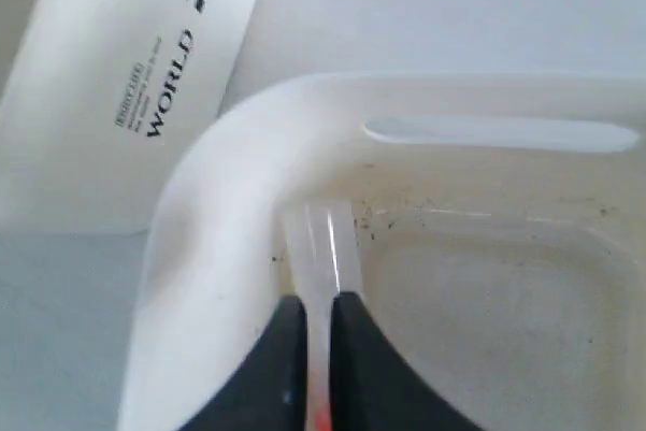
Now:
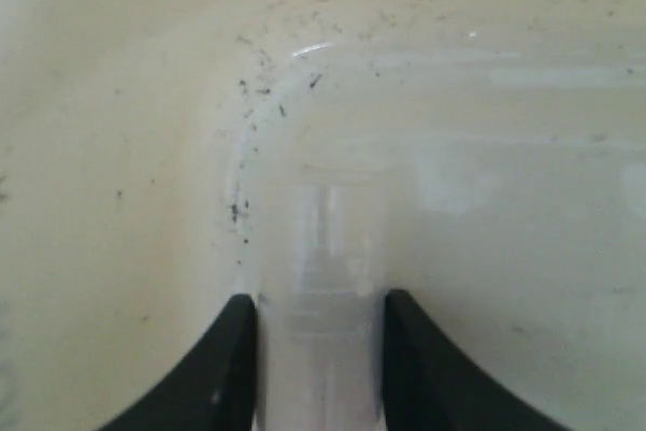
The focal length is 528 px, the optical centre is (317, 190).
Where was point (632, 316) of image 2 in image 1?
[537, 349]
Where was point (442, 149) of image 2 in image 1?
[457, 271]
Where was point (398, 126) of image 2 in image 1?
[437, 259]
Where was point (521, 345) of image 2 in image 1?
[491, 363]
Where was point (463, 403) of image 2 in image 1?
on the gripper
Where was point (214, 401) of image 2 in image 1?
on the gripper
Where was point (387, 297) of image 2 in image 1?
on the gripper
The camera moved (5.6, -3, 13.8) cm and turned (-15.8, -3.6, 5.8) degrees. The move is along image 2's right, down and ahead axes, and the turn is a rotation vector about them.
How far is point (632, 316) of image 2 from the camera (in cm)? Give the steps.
In image 1: (537, 349)
Lens distortion: small
Without the rotation = (537, 349) rotated by (15.8, 3.6, -5.8) degrees = (576, 177)
Shift in y = 177 - 316 = -139 px
Pixels from centre = 177 - 190 = -13 px
Depth = (focal length * move down - pixels from centre * move ahead) / shift = (528 * (-3) - (-13) * 13.8) / (-139) = (-1584 - (-179.4)) / (-139) = -1404.6 / (-139) = 10.1 cm
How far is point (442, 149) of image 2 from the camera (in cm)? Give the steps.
In image 1: (457, 271)
Lens distortion: small
Without the rotation = (457, 271) rotated by (15.8, 3.6, -5.8) degrees = (493, 108)
Shift in x = 493 - 442 = 51 px
Pixels from centre = 493 - 317 = 176 px
Depth = (focal length * move right - pixels from centre * move ahead) / shift = (528 * 5.6 - 176 * 13.8) / 51 = (2956.8 - 2428.8) / 51 = 528 / 51 = 10.4 cm
